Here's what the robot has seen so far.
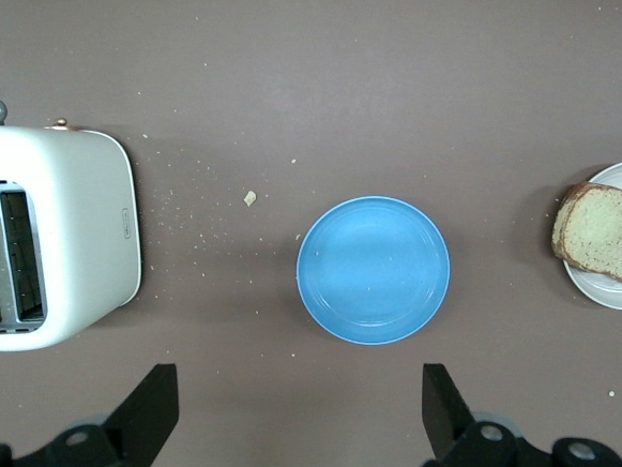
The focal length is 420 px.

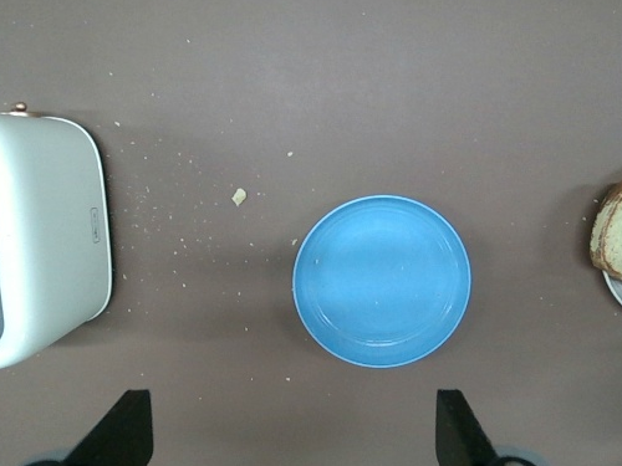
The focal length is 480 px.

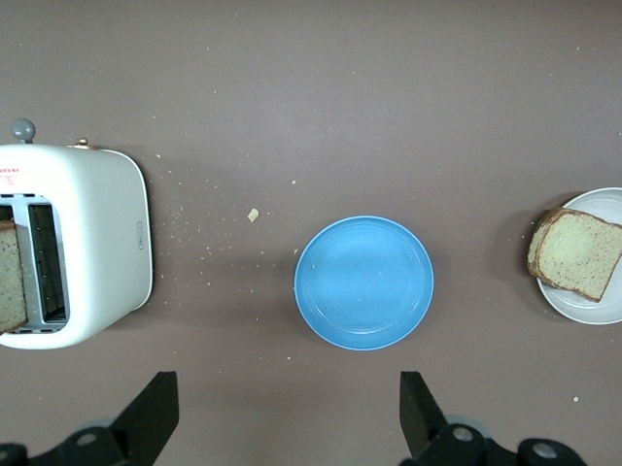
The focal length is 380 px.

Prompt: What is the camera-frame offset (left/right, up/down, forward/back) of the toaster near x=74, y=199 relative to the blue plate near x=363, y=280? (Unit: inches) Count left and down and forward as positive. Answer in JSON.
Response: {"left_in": 12.6, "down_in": -4.1, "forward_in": -6.7}

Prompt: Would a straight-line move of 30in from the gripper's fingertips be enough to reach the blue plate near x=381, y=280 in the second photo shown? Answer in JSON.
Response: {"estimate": true}

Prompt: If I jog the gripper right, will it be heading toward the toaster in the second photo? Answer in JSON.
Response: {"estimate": false}

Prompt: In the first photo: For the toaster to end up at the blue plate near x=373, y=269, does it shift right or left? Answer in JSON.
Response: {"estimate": "right"}

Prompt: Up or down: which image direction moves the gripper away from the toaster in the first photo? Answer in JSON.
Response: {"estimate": "down"}

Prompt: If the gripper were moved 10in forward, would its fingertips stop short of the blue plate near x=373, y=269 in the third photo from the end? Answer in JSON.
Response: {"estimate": true}

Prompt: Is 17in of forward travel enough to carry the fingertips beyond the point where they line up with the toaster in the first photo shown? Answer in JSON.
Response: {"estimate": true}

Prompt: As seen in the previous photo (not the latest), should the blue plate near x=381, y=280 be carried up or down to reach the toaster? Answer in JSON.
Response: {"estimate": "up"}

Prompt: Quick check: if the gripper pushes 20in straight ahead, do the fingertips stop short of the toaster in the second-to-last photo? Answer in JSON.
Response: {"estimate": false}

